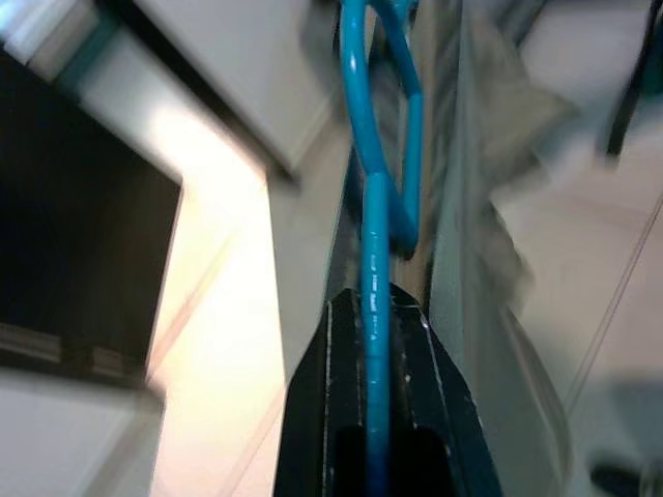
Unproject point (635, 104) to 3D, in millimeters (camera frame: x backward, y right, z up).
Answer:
(-875, 635, 298)

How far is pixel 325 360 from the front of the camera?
0.073 m

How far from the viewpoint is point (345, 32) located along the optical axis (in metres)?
0.085

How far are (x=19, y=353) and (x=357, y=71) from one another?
3.658 ft

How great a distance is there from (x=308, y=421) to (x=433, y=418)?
1.9 centimetres

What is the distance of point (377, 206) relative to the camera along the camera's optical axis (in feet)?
0.280

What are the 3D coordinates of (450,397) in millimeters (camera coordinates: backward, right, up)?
(-68, 19, -25)

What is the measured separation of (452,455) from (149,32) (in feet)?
3.702

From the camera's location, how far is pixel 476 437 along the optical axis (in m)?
0.063

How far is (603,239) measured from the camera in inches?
33.90

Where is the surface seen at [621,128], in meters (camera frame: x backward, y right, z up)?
(-0.875, 0.604, 0.246)

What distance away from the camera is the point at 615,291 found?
2.675 ft

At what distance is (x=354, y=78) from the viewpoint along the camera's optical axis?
0.276ft

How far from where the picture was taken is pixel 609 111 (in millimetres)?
881

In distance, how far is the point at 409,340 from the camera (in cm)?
7.6

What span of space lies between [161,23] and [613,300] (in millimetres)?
1090

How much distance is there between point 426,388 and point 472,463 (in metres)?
0.013
